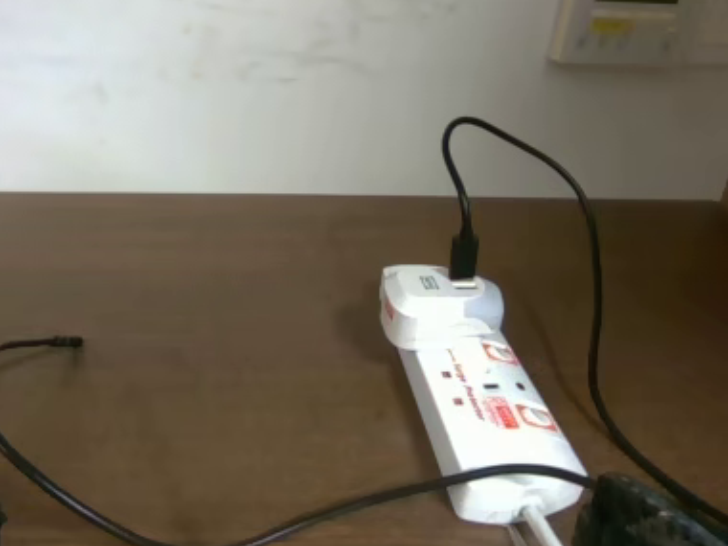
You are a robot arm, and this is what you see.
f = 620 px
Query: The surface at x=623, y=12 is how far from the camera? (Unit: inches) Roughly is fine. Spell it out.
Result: Twenty-three inches
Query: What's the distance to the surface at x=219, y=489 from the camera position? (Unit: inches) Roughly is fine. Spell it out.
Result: Twelve inches
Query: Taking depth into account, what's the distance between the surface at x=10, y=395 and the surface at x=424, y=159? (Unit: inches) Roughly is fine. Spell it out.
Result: Seventeen inches
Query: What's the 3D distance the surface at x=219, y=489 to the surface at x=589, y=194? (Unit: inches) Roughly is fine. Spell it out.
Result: Twenty-one inches
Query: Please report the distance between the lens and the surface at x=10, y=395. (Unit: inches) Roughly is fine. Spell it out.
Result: Thirteen inches
